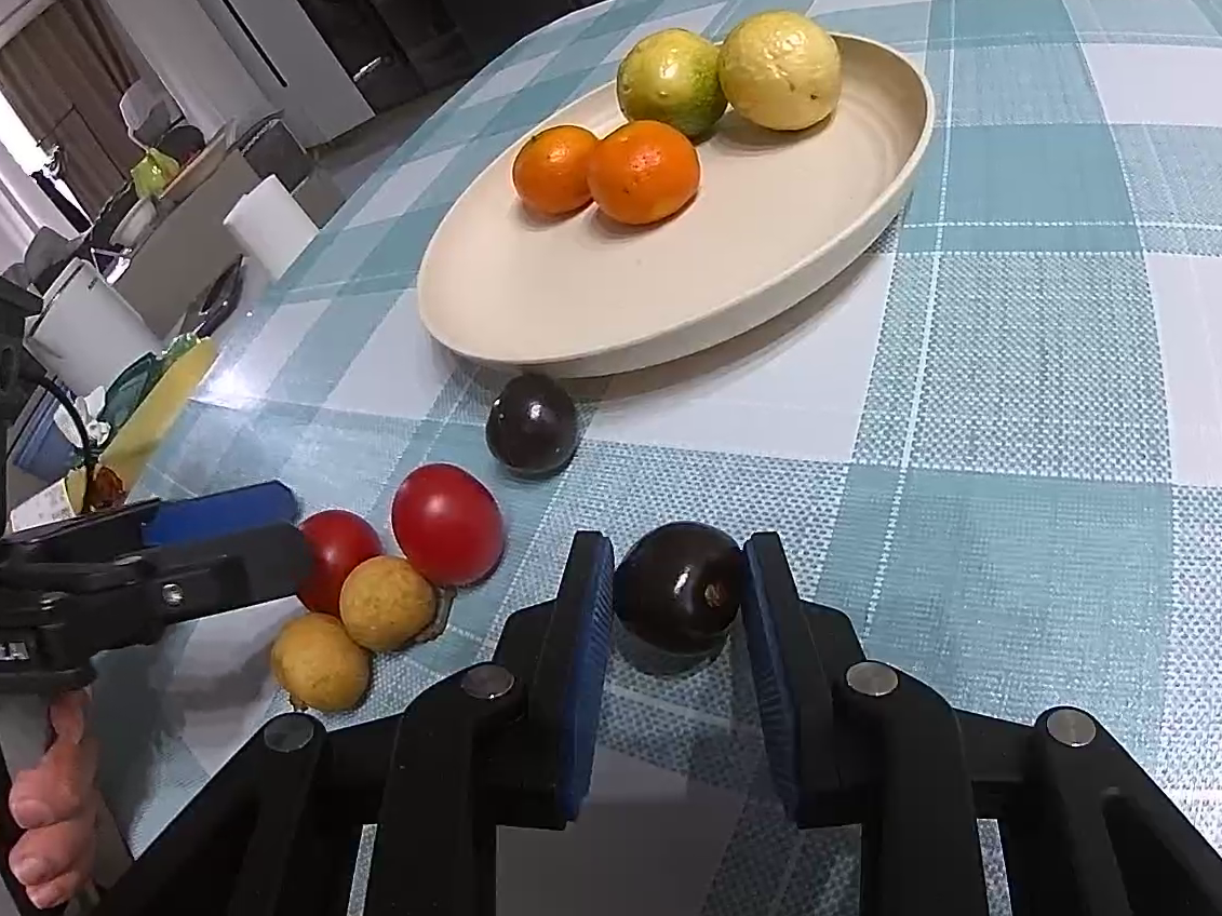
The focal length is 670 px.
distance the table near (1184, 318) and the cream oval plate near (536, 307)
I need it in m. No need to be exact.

Measured point to point, the table near (1184, 318) and the cream oval plate near (536, 307) are 0.21 metres apart.

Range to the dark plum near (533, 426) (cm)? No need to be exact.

From the lens, the dark plum near (533, 426) is about 17 centimetres away.

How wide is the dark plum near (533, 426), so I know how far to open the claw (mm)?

A grasp on the dark plum near (533, 426) requires a jaw opening of about 26 millimetres.

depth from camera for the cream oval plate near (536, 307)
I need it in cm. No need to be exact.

The z-distance from the camera to the cream oval plate near (536, 307) is 23 centimetres.

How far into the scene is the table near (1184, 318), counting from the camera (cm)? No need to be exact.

The camera is separated from the table near (1184, 318) by 13 centimetres.

